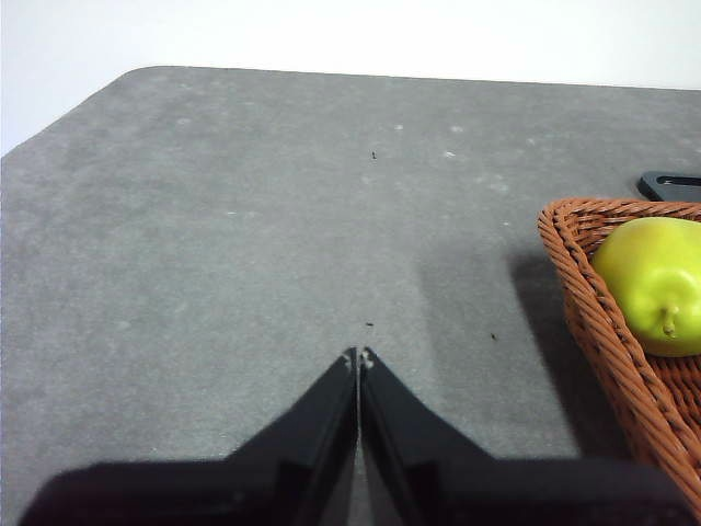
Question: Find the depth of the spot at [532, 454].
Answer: ~0.233 meters

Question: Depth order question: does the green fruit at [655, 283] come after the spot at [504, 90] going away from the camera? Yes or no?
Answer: no

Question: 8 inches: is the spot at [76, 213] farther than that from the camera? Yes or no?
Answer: yes

